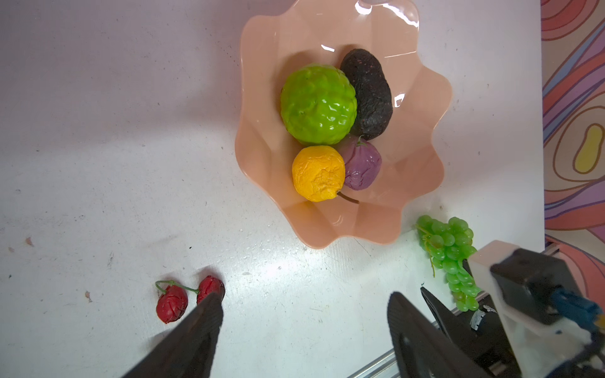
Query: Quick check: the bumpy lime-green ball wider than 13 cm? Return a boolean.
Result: false
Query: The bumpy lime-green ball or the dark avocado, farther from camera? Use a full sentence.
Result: As for the bumpy lime-green ball and the dark avocado, the farther away is the dark avocado.
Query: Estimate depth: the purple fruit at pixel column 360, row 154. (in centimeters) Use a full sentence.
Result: From where the picture was taken, the purple fruit at pixel column 360, row 154 is about 22.1 cm away.
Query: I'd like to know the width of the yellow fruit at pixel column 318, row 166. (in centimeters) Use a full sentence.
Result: The true width of the yellow fruit at pixel column 318, row 166 is 5.0 cm.
